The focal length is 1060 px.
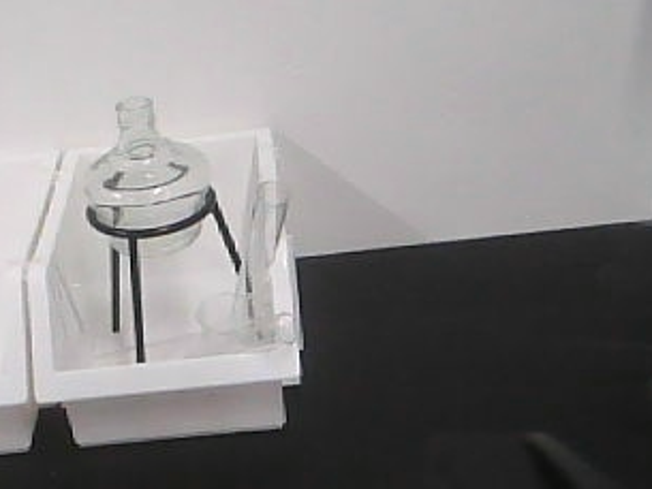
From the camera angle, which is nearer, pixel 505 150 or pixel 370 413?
pixel 370 413

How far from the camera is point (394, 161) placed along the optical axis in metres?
0.785

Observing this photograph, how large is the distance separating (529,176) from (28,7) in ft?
1.245

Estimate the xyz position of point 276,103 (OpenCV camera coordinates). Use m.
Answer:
(-0.036, -0.101, 0.755)

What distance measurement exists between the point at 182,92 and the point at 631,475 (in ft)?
1.250

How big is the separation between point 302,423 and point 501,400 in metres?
0.118

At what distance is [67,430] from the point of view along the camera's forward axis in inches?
25.06

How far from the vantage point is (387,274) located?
78.1cm

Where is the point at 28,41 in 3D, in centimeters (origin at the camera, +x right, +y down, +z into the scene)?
(-20.6, -14.1, 71.5)

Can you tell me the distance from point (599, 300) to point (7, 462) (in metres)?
0.397

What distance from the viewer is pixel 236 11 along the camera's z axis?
722mm

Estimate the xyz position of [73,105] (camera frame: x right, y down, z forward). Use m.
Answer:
(-0.180, -0.100, 0.739)

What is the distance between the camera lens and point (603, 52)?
2.508 ft

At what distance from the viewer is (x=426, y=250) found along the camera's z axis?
0.810m

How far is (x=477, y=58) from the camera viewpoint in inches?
29.77

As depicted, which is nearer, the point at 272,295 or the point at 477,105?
the point at 272,295

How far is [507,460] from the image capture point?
0.106 meters

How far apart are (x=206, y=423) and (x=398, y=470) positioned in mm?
113

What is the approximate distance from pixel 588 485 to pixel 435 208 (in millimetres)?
707

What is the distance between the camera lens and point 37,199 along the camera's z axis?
26.99 inches

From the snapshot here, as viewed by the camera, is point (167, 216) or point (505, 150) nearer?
point (167, 216)
